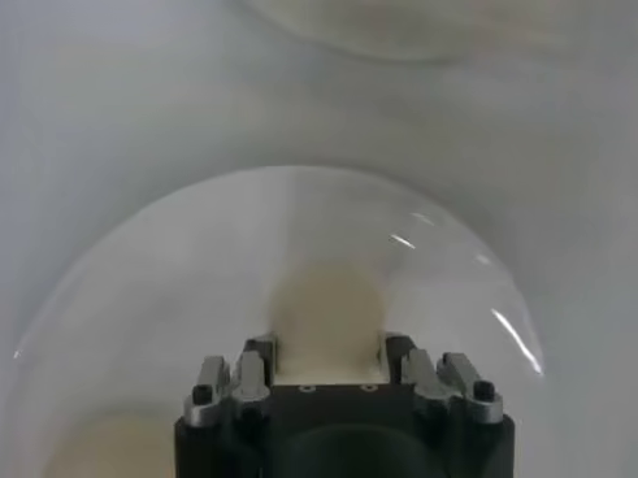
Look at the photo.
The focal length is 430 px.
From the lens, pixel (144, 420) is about 23.0cm away.
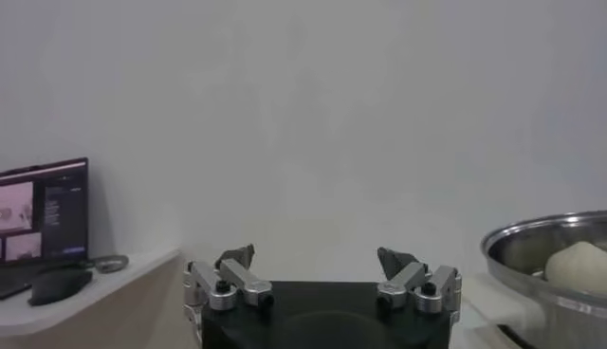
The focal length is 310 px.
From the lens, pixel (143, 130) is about 75.0cm away.
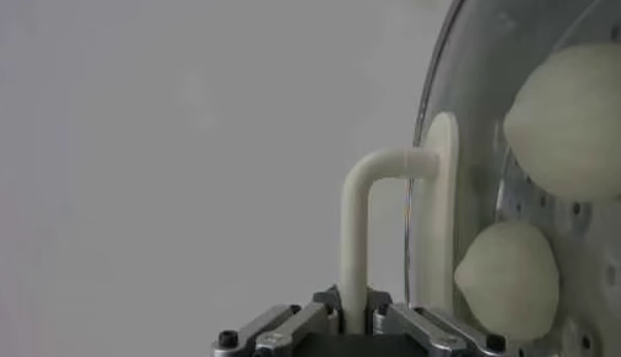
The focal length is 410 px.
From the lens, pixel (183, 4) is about 57.1cm away.
